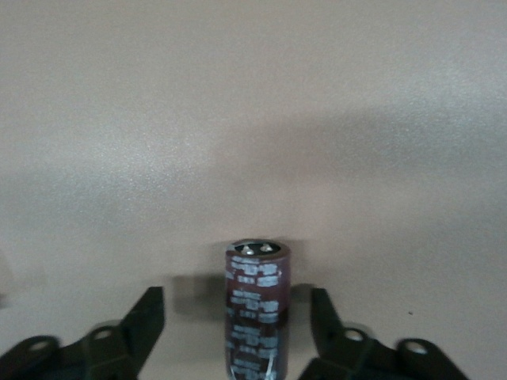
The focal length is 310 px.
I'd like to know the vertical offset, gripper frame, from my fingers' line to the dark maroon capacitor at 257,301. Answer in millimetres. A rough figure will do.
up 20
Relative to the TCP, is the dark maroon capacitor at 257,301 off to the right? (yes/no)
yes
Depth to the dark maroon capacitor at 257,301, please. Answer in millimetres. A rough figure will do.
128
